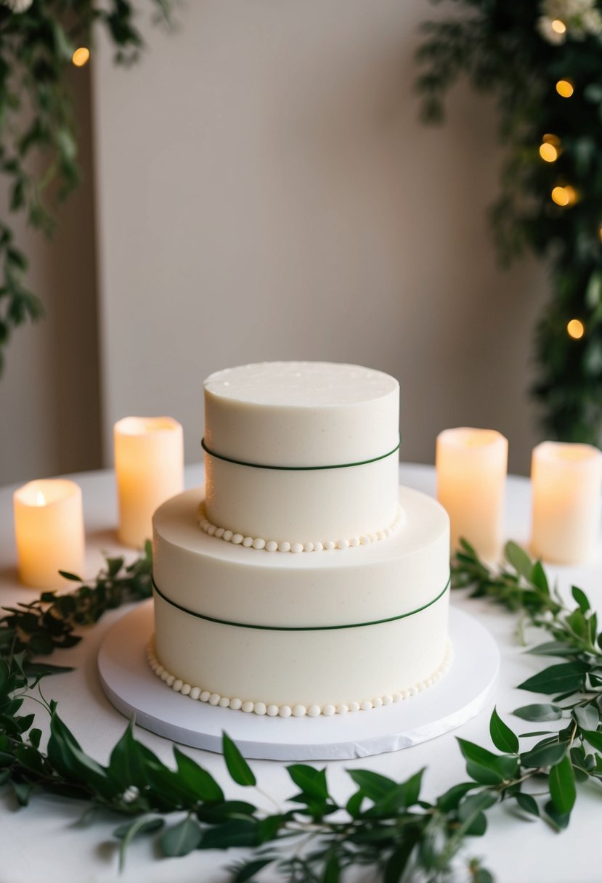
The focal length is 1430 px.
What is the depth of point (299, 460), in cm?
109.8
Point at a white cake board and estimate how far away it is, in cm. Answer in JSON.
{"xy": [295, 731], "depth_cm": 106.7}
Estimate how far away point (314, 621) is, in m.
1.082
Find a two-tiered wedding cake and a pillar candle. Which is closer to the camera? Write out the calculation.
Two-tiered wedding cake: at (299, 550), depth ≈ 110.5 cm
Pillar candle: at (146, 471), depth ≈ 143.7 cm
Comparison: 110.5 < 143.7
Closer: two-tiered wedding cake
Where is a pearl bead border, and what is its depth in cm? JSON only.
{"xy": [298, 707], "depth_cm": 109.3}
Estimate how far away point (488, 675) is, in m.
1.151
